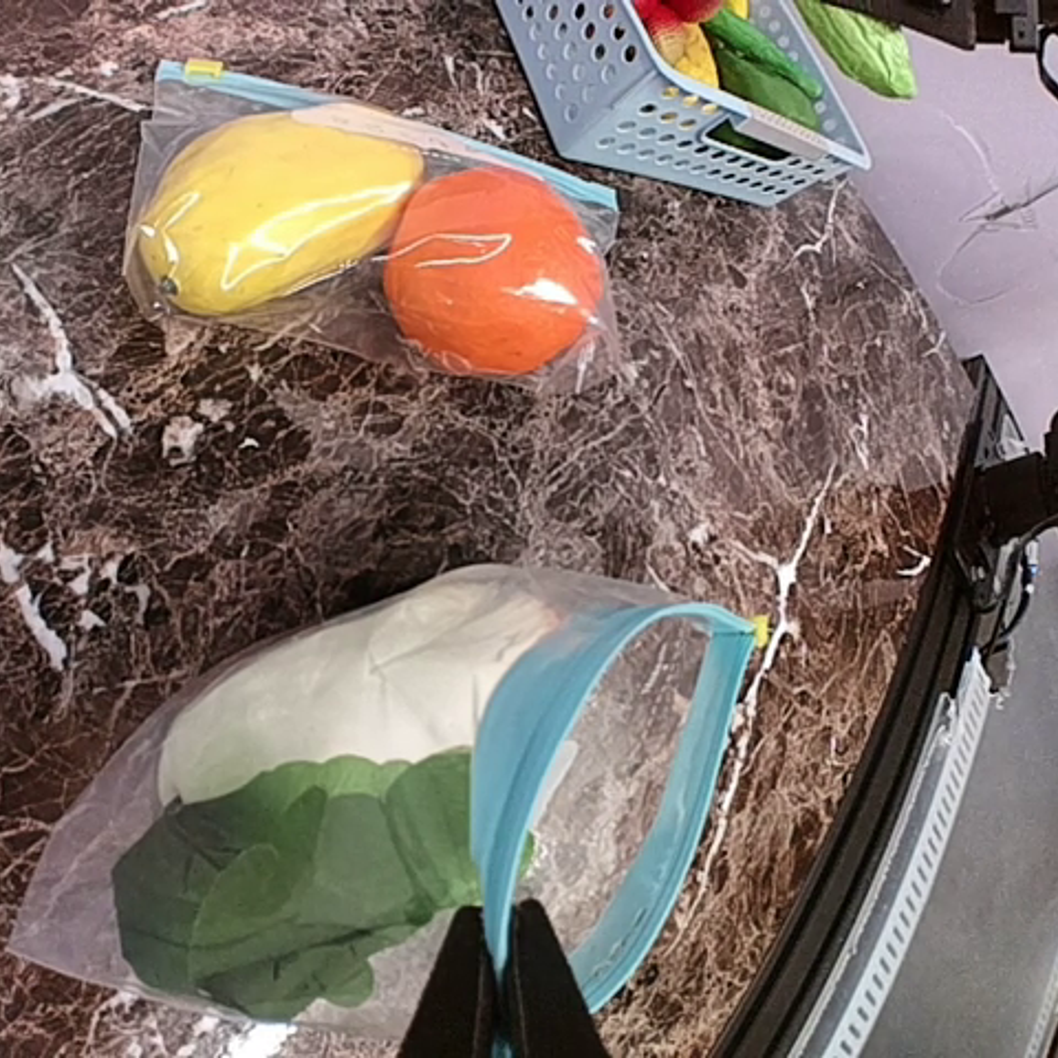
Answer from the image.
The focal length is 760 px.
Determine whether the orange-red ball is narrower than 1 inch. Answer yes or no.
No.
